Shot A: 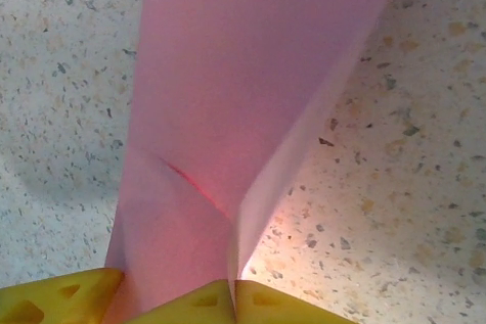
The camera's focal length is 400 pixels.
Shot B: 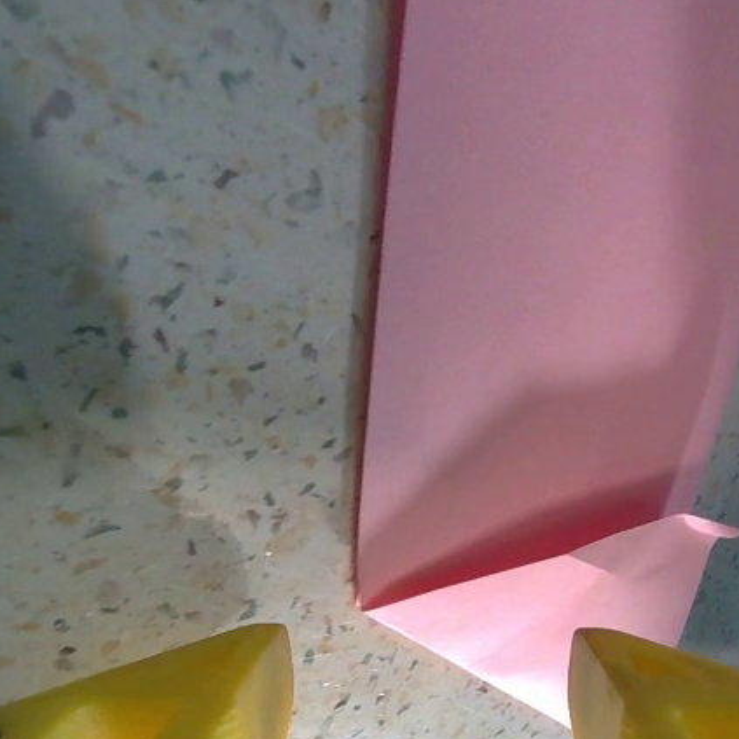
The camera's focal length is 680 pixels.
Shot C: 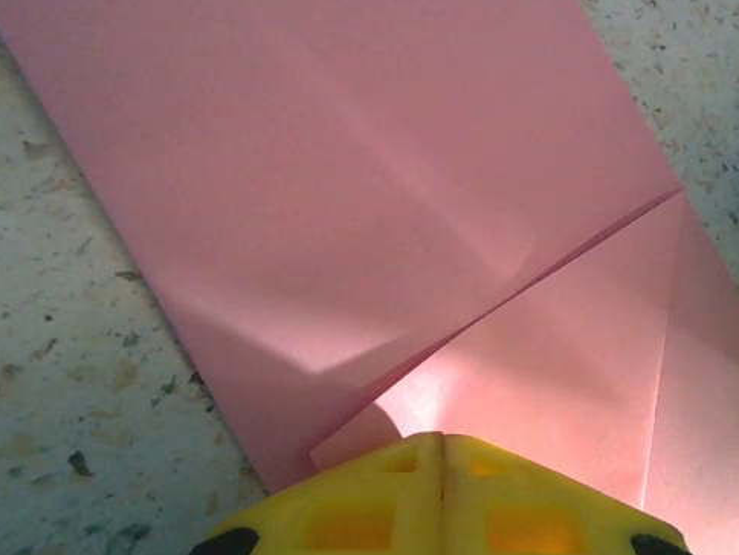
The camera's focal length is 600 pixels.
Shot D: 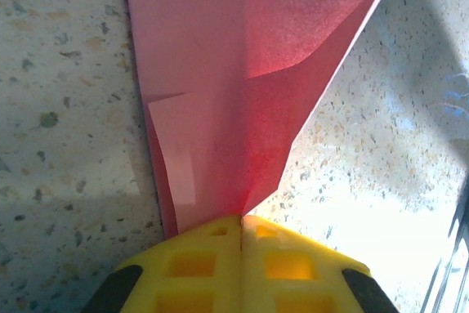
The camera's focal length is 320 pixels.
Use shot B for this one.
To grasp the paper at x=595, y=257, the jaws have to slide right.
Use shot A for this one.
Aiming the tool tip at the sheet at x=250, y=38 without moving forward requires 0.4 cm to the right and 5.3 cm up.
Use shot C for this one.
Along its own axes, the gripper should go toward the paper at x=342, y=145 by 1.7 cm to the left and 4.4 cm up.
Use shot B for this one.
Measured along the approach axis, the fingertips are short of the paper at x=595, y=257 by 4.7 cm.
